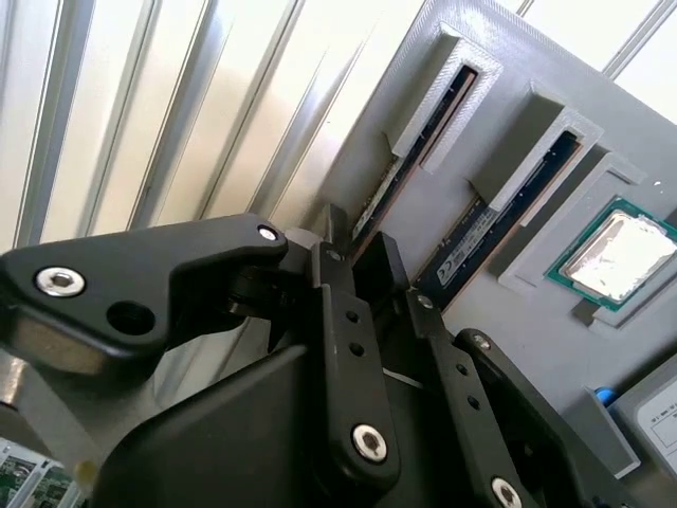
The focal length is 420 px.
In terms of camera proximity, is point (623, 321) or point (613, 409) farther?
point (613, 409)

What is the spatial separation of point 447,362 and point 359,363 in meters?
0.027

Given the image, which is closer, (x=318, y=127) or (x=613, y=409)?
(x=318, y=127)

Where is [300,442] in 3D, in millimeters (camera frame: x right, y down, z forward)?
(-6, 29, 65)

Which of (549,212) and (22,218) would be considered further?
(22,218)

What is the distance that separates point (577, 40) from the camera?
0.437ft

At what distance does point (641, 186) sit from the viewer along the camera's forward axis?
0.495 feet

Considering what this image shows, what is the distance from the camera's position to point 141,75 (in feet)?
0.462

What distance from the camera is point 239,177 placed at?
15.7 centimetres

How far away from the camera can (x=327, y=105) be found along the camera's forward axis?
0.470ft

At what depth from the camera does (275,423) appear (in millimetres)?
66

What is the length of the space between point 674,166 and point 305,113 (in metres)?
0.132

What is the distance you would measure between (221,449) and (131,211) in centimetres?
13.4

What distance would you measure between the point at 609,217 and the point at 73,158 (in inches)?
7.71

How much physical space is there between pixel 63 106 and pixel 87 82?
13mm

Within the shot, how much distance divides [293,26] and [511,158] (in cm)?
8.1

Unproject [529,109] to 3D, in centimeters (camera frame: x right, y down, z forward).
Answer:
(6.3, -4.7, 13.6)

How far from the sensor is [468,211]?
15.8 cm

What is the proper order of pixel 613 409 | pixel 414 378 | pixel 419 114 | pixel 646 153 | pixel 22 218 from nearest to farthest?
pixel 414 378 < pixel 419 114 < pixel 646 153 < pixel 22 218 < pixel 613 409

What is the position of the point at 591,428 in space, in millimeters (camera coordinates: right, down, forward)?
(117, 81, 191)

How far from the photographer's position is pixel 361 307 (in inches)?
3.98

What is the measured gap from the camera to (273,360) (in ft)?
0.259

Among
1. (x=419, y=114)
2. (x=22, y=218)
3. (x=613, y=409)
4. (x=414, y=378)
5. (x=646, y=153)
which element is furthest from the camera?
(x=613, y=409)
